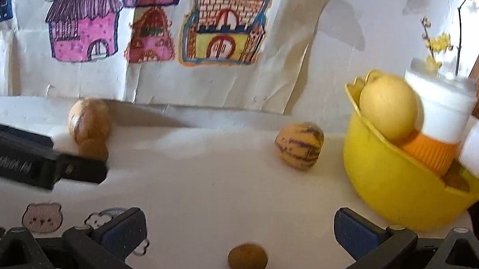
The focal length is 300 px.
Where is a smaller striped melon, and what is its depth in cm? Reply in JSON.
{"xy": [299, 146], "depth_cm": 29.7}
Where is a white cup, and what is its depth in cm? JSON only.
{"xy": [445, 113], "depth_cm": 21.8}
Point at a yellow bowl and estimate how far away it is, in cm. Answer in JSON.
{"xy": [389, 183], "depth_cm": 23.9}
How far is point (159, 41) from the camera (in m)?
0.261
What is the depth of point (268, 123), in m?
0.357
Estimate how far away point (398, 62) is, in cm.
33.8
